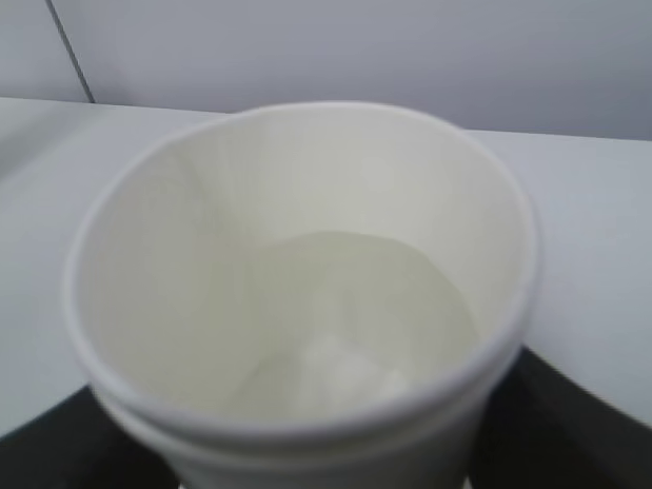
What's the distance to the spot at pixel (228, 108) from the camera position? (in m) Reply in plain English.
Looking through the camera, the spot at pixel (228, 108) is about 0.376 metres away.
How far off is the spot at pixel (178, 13) from whoever took this picture? (in m) Reply in plain English.
From the lens, the spot at pixel (178, 13) is about 0.342 metres away.
Is the spot at pixel (545, 162) located more distant from the camera compared to the spot at pixel (38, 223)?
Nope
